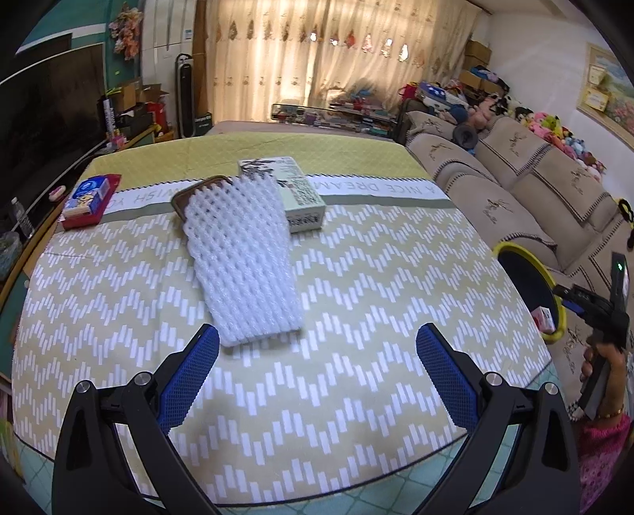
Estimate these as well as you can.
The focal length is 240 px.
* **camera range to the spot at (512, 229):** 83.8 centimeters
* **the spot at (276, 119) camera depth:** 210.3 centimeters
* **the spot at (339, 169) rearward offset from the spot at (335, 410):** 20.9 centimeters
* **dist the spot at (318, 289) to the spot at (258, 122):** 242.2 centimeters
